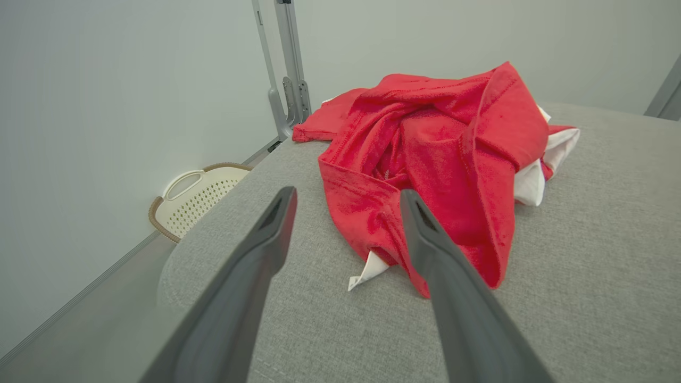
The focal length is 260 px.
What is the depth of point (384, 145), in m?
0.236
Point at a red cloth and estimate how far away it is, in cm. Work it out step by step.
Location: (433, 136)
Opposite edges: (339, 230), (548, 127)
Apparent span = sqrt((548 - 339)^2 + (230 - 127)^2) = 233 px
Real span ≈ 16.8 cm
Distance from the camera = focal length * real span / apparent span = 260 * 16.8 / 233 = 18.7 cm
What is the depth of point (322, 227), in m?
0.227
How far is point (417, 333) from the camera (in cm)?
16.3
